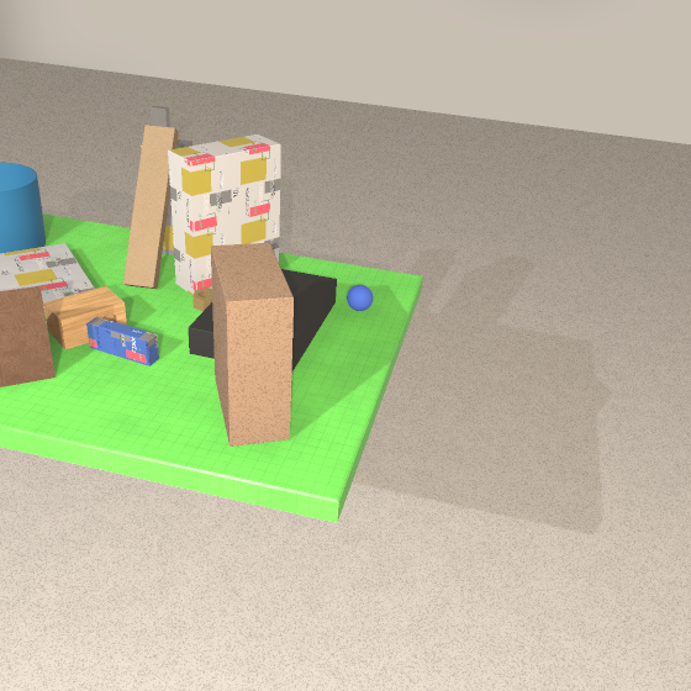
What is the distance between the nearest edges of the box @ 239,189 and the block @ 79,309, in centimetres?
11.3
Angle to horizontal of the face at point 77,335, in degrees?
90
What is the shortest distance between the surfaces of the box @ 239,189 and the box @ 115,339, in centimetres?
15.0
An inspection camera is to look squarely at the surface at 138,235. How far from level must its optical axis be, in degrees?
34
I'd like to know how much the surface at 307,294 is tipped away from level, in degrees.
0
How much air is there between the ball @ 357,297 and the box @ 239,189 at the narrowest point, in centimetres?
13.6
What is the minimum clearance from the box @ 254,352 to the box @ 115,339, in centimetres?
8.0
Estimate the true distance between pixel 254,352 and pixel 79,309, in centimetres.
30.5
